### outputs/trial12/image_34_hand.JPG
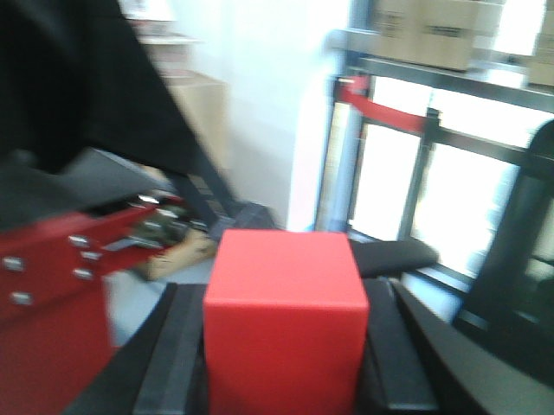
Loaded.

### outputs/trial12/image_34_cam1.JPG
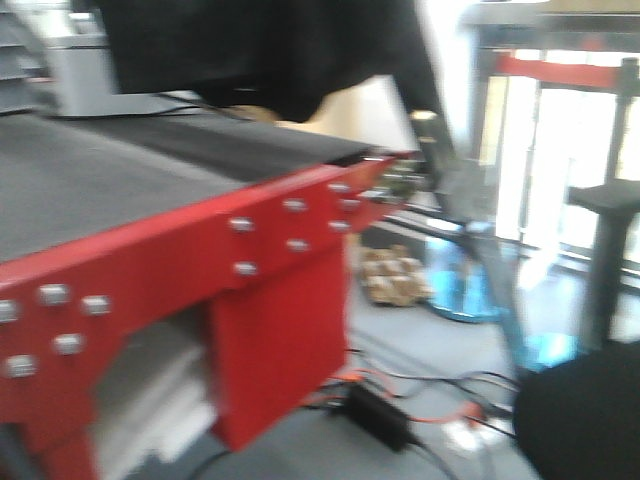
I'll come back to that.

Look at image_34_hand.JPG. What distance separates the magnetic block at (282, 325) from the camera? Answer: 7.9 cm
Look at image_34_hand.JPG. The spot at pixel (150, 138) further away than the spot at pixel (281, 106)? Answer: No
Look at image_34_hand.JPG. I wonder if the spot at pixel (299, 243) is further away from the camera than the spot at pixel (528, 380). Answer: Yes
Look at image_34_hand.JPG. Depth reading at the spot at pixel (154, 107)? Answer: 71.4 cm
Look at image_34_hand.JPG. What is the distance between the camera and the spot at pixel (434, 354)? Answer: 7.3 cm
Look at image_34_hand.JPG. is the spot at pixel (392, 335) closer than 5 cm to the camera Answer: No
